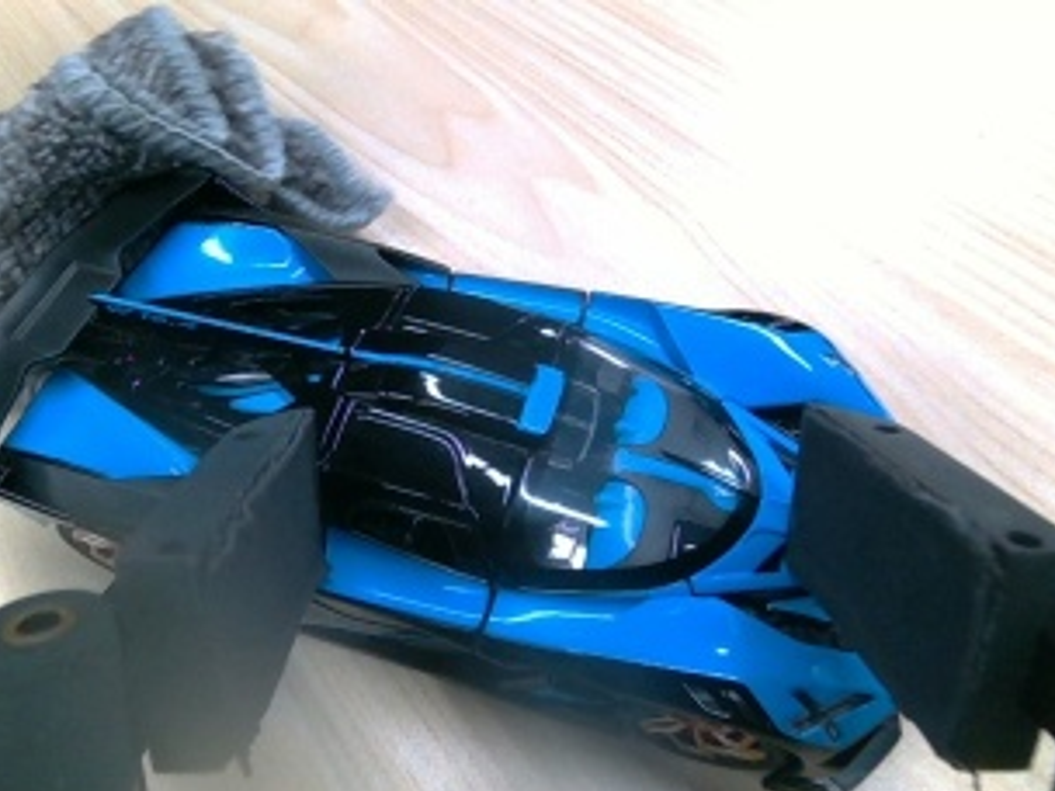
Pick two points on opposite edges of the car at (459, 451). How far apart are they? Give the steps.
Physical size: about 6.3 cm
Edges: (392, 649), (518, 282)
Apparent size = sqrt((518 - 392)^2 + (649 - 282)^2) = 388 px
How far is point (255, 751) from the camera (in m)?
0.112
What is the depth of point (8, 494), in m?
0.108
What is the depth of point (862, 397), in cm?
11.5
